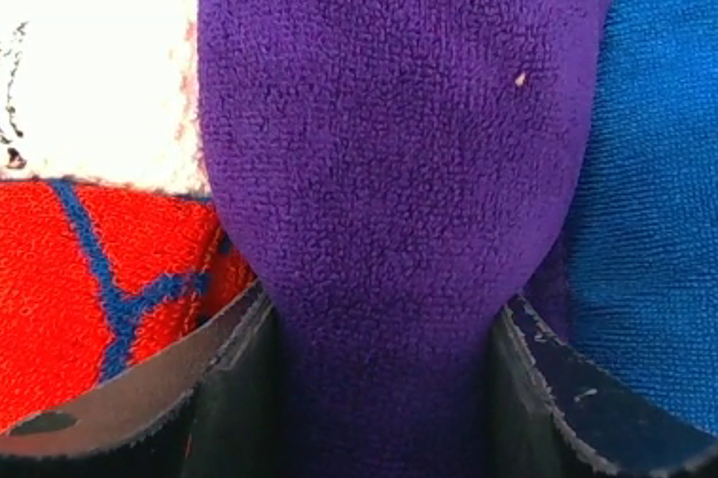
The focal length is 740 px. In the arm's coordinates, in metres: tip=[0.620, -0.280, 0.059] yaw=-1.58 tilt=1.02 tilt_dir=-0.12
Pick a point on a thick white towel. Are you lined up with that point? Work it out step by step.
Thick white towel: pixel (4, 36)
Spot straight below the gripper: (392, 290)
Offset right in the image ~ -0.069 m
Offset up in the image ~ 0.041 m
Image right, in the arm's axes = (cos(yaw), sin(yaw)) = (cos(-1.58), sin(-1.58)) = (-0.009, -1.000)
Image up, in the arm's axes = (-sin(yaw), cos(yaw)) = (1.000, -0.009)
Move = offset right * image right + offset up * image up = -0.069 * (-0.009, -1.000) + 0.041 * (1.000, -0.009) = (0.042, 0.069) m
Target = tip + move = (0.620, -0.280) + (0.042, 0.069) = (0.662, -0.211) m
Distance to move = sqrt(0.042**2 + 0.069**2) = 0.081 m
Lined up (within 0.02 m)? 0.081 >= 0.02, so no
